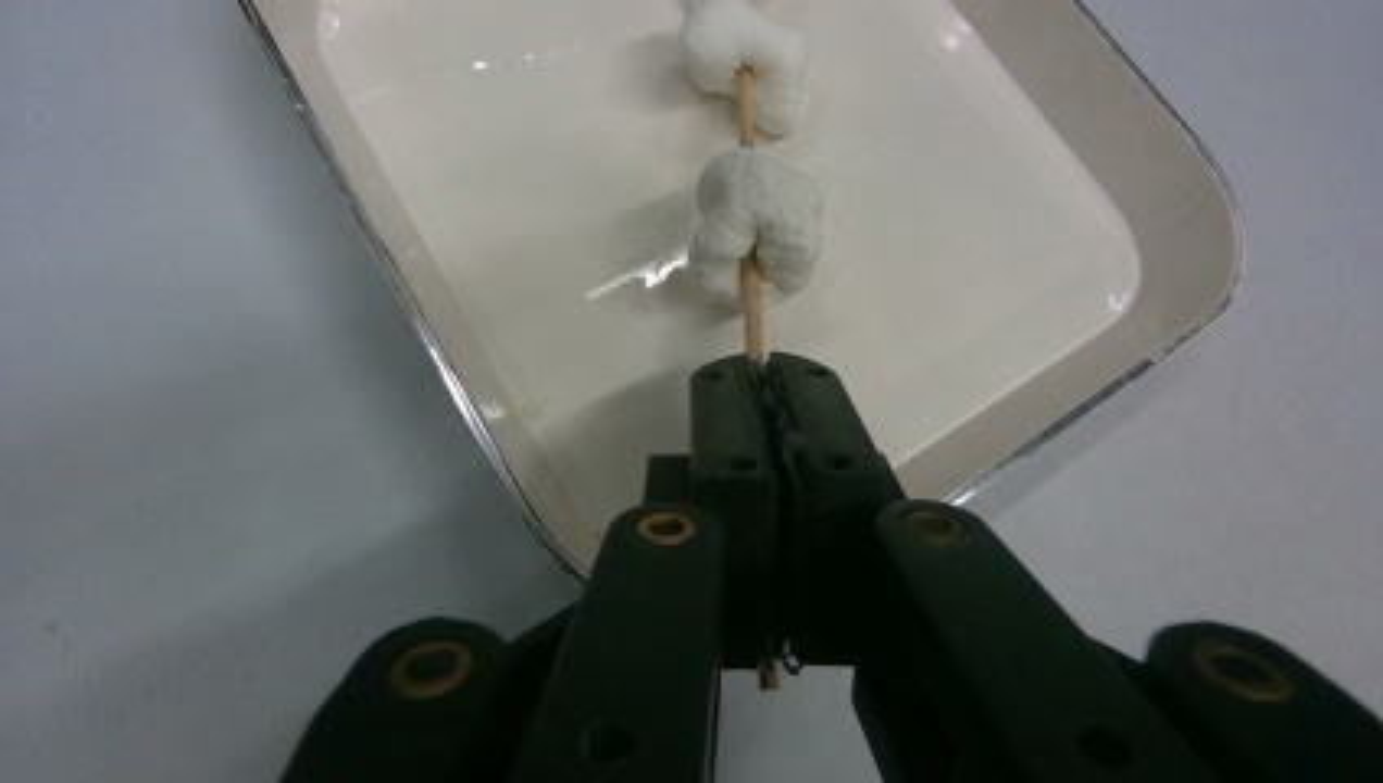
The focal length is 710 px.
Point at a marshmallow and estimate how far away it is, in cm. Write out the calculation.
Location: (761, 200)
Endpoints: (706, 221), (819, 235)
Apparent size = sqrt((819 - 706)^2 + (235 - 221)^2) = 114 px
Actual size ≈ 1.6 cm
Distance = focal length * actual size / apparent size = 710 * 1.6 / 114 = 10.0 cm
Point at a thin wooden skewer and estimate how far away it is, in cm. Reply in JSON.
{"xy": [751, 272], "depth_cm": 10.3}
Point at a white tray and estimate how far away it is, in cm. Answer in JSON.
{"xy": [1029, 265], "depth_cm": 14.5}
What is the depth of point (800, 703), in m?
0.109
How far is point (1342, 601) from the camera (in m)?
0.135
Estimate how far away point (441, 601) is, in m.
0.104
